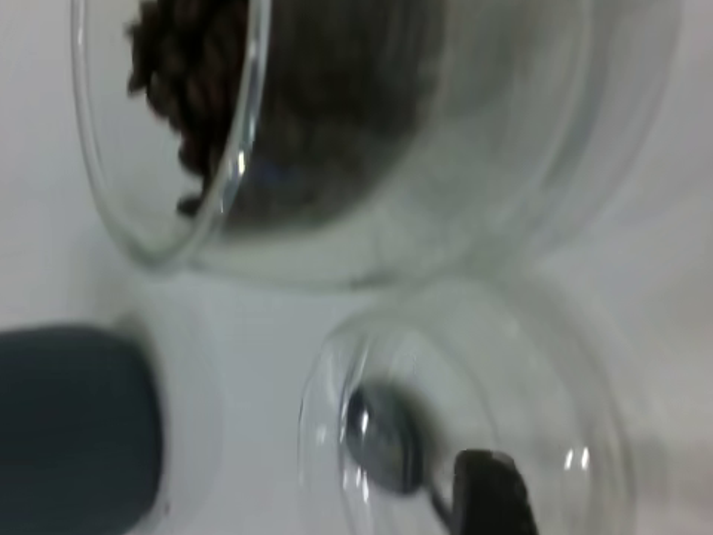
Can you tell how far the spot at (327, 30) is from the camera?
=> 13.7 cm
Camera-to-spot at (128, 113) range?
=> 19.3 cm
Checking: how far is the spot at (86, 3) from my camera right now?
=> 18.9 cm
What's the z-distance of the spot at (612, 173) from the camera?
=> 17.7 cm
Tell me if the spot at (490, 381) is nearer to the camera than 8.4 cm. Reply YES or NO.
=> NO
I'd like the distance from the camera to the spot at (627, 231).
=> 17.4 cm
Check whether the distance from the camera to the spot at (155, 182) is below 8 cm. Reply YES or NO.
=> NO
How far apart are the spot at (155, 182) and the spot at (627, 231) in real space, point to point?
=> 9.6 cm
